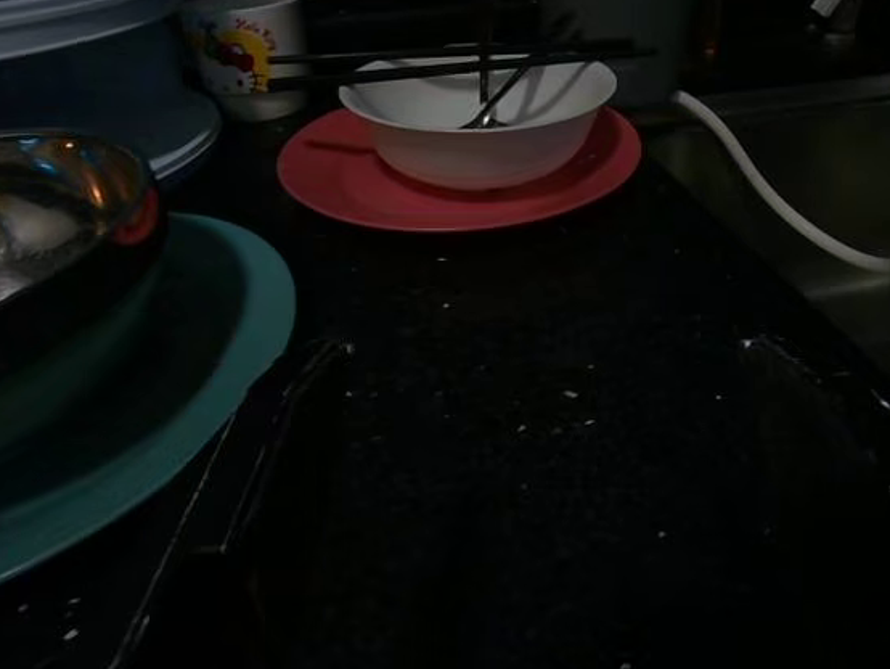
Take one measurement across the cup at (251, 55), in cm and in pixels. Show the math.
True size ≈ 7.7 cm
Edge pixels: (197, 62), (304, 49)
Size in the image = √((304 - 197)² + (62 - 49)²) = 108 px
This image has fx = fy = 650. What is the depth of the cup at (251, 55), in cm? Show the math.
Depth = focal length · true size / size in the image = 650 · 7.7 / 108 = 46.3 cm
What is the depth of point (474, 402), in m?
0.244
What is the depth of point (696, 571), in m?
0.185
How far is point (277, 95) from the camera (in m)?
0.489
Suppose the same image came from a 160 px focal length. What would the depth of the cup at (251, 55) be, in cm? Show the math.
Depth = focal length · true size / size in the image = 160 · 7.7 / 108 = 11.4 cm
